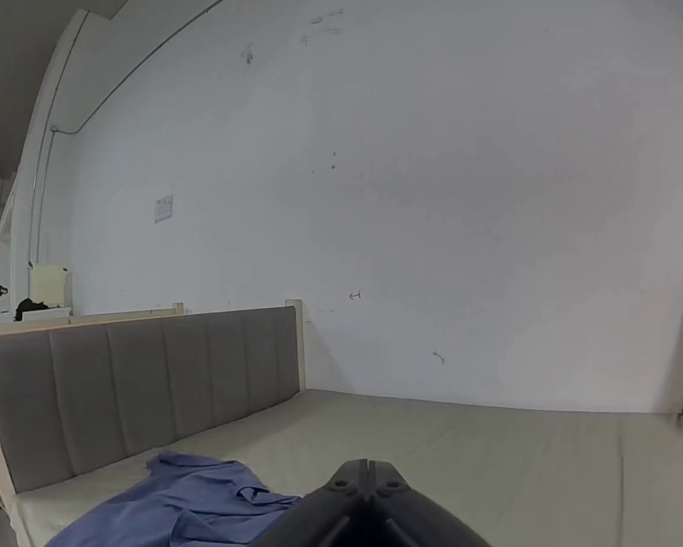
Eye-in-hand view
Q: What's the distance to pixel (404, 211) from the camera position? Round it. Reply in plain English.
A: Along the camera's viewing axis, pixel (404, 211) is 1.22 m out.
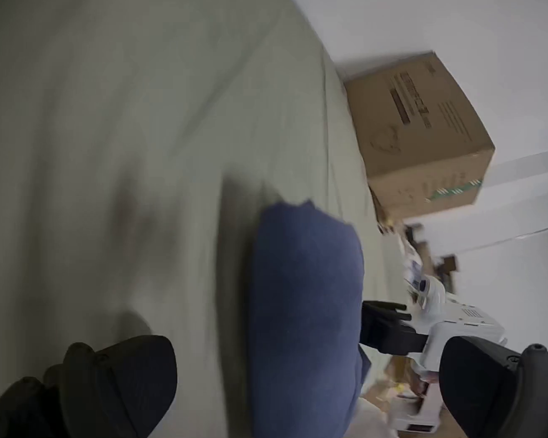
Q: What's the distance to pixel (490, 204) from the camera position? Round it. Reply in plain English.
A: Along the camera's viewing axis, pixel (490, 204) is 1.96 m out.
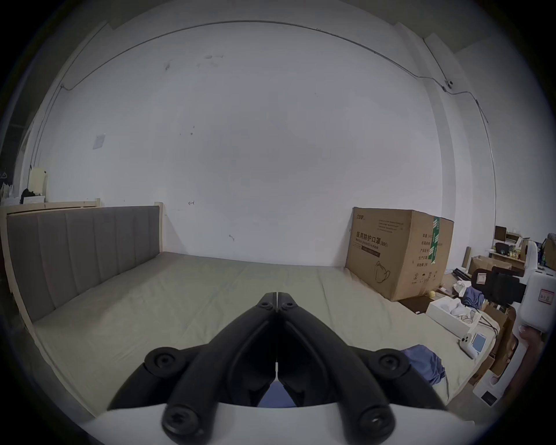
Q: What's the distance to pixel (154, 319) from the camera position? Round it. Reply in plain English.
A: Along the camera's viewing axis, pixel (154, 319) is 0.39 m out.
